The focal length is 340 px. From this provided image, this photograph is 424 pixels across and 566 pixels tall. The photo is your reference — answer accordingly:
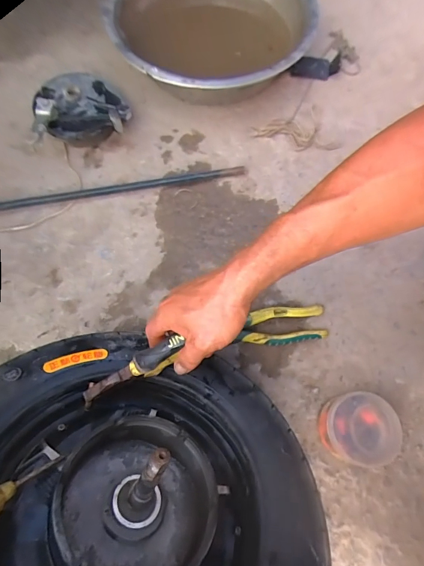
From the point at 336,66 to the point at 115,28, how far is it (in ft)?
1.455

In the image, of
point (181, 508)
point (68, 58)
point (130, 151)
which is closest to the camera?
point (181, 508)

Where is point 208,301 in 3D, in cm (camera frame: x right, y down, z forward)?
(-0.3, 1.8, 32.3)

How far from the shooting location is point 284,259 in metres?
0.306

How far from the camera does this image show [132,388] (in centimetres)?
41.8

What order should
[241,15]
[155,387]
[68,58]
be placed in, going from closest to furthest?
1. [155,387]
2. [68,58]
3. [241,15]

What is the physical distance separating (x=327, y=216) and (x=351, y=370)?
29.4 cm

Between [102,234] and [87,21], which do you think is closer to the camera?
[102,234]

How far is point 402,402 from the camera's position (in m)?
0.478

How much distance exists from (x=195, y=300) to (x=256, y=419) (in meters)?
0.160

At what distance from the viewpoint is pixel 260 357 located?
498mm

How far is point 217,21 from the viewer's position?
2.786 feet

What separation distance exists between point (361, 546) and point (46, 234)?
2.077ft

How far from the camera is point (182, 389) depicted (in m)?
0.409

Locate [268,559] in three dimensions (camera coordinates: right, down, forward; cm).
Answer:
(4.7, 22.9, 28.4)

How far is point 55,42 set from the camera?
71.8 cm

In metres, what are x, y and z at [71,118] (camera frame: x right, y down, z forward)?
(-0.247, -0.288, 0.603)

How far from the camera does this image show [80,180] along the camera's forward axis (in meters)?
0.608

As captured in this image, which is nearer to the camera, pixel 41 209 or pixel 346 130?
pixel 41 209

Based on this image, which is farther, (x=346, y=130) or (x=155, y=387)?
(x=346, y=130)

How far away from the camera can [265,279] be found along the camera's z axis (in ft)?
1.032

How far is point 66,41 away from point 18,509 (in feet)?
2.726

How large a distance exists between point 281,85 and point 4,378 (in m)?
0.701
